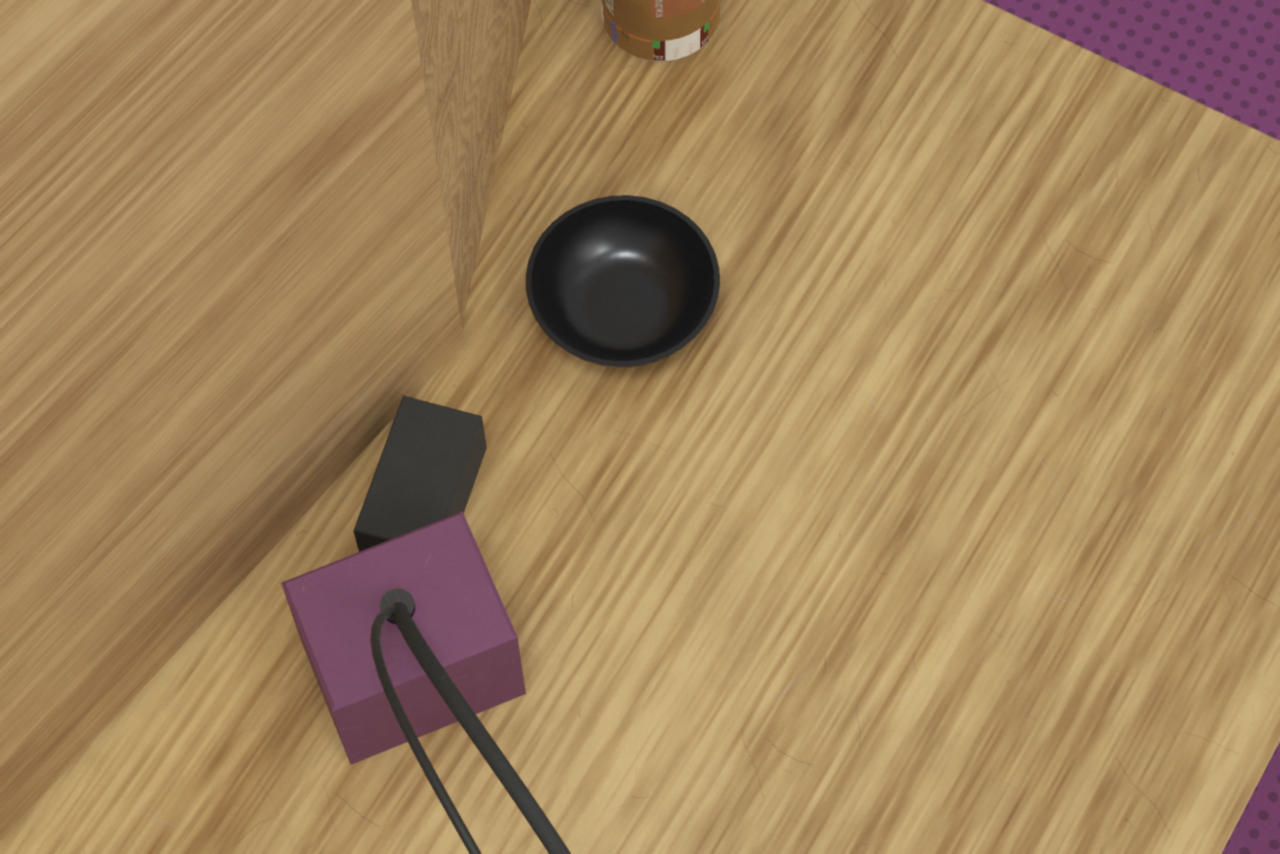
How far does the camera sit from the box located at (421, 471)?
a. 4 ft
b. 9 ft
c. 2 ft
Answer:
a
Quick sanity check: the bowl located at (622, 281) more than 8.6 ft out from the camera?
a. Yes
b. No
Answer:
b
Which object has the greater depth, the spot at pixel (23, 120) or the spot at pixel (470, 650)?
a. the spot at pixel (23, 120)
b. the spot at pixel (470, 650)
Answer:
b
